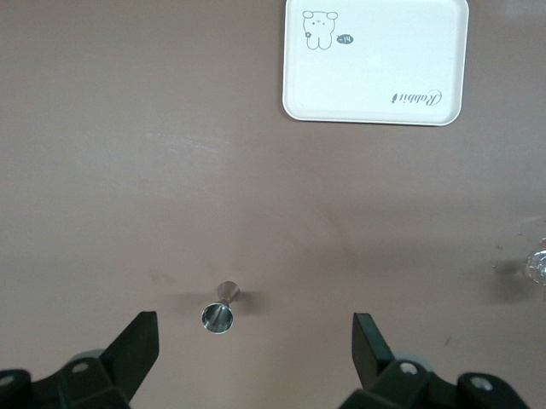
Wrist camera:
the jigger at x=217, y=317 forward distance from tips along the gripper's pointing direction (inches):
12.6
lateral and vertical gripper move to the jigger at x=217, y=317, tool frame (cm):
left by 7.8 / down by 13.0
